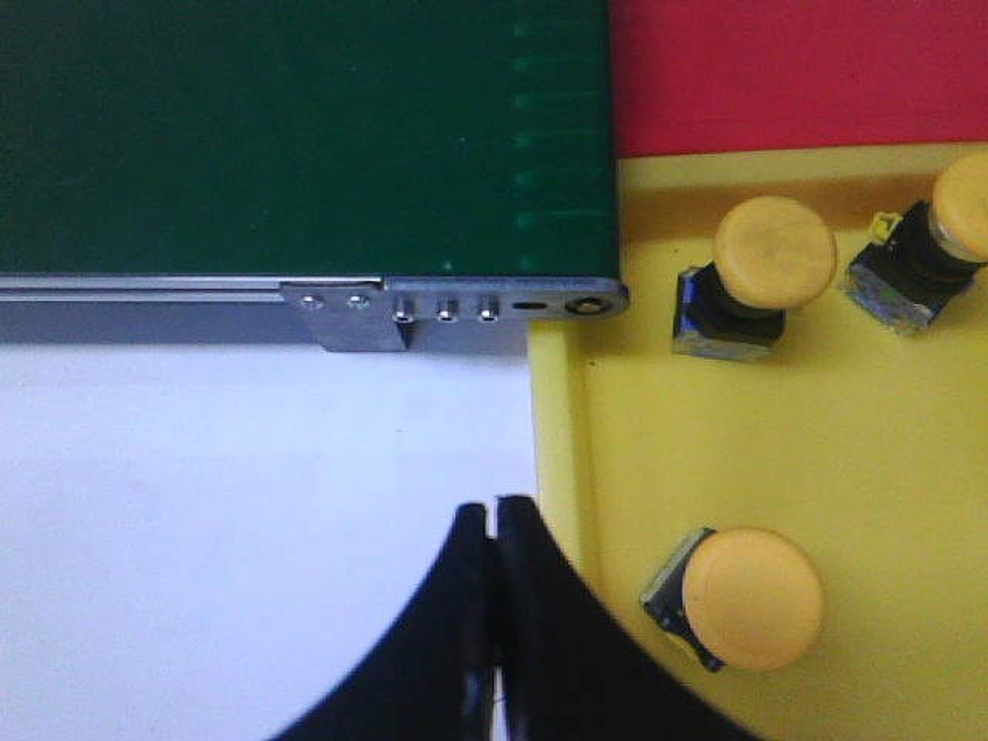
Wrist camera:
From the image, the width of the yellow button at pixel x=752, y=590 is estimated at 3.7cm.
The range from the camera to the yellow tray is 29.6cm.
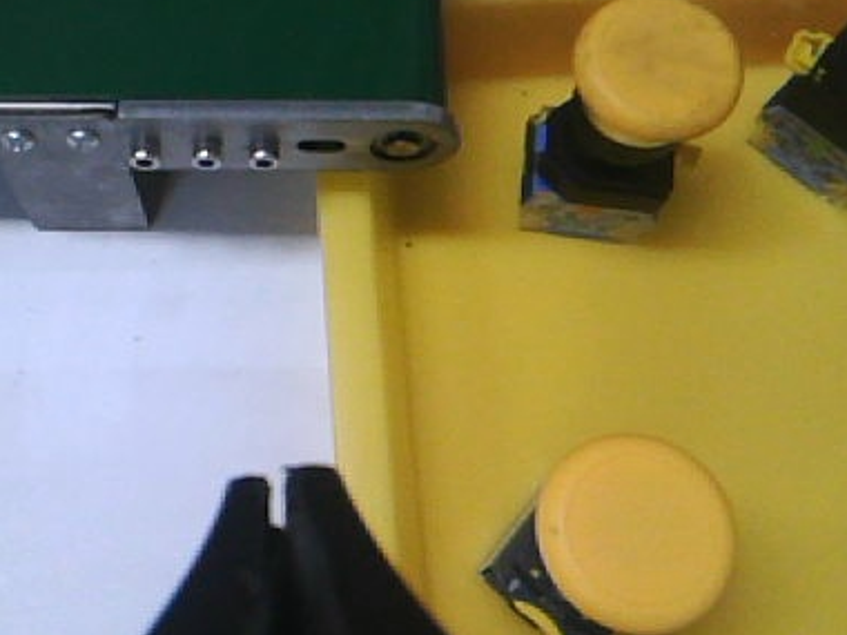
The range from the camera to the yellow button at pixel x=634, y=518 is 21.4cm.
